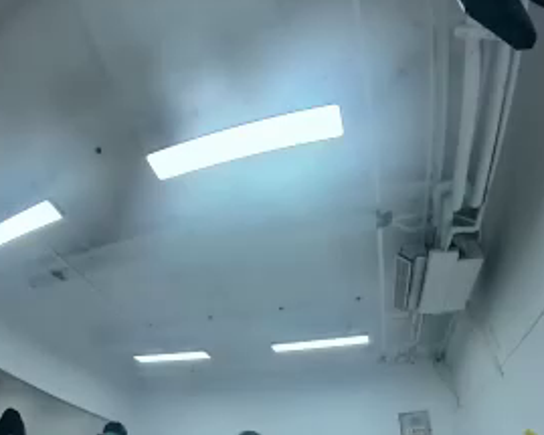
(1) Find the real distance, not the image one, between the spot at pixel (316,272) and the spot at pixel (138,75).
Solution: ~2.68m
(2) what is distance between the spot at pixel (480,349) and the spot at pixel (239,243)
Solution: ~2.99m
(3) Can you estimate how far the spot at pixel (265,213) is from the spot at pixel (474,85)?
Solution: ~2.23m
(4) Where along the depth axis is the spot at pixel (138,75), counting from the camera?
Solution: ~2.45m
